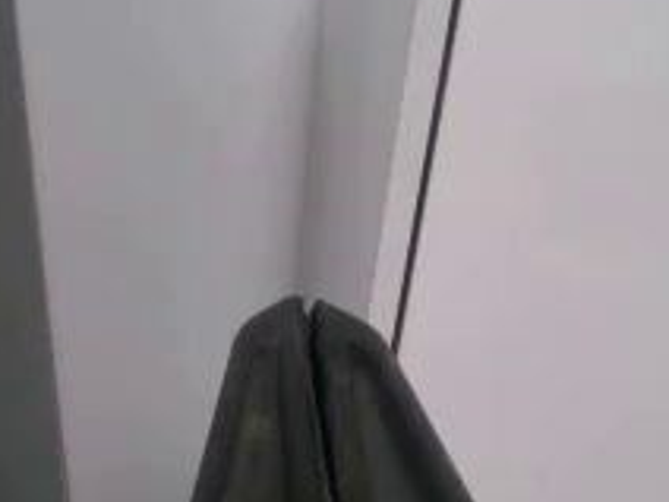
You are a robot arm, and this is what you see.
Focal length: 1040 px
<question>Which object lies further away from the lens, point (x=74, y=472) or point (x=235, y=165)?
A) point (x=235, y=165) B) point (x=74, y=472)</question>
<answer>B) point (x=74, y=472)</answer>
<question>In this picture, how far from the camera is point (x=266, y=36)?
A) 521 mm B) 1135 mm</question>
<answer>A) 521 mm</answer>
<question>How far away does point (x=137, y=367) sit from the point where this was shot?
A) 648 mm B) 401 mm</question>
<answer>A) 648 mm</answer>
